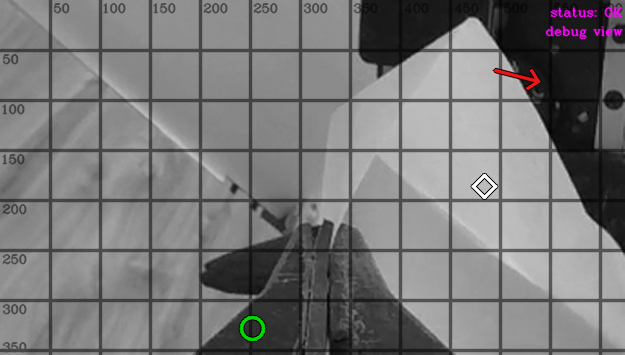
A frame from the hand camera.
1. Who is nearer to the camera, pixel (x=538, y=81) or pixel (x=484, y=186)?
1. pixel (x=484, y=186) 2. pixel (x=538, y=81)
1.
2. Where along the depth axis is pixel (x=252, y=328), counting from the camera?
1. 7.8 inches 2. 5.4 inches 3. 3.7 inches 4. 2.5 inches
3.
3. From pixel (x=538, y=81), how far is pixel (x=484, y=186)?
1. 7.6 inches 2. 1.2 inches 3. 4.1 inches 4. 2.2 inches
3.
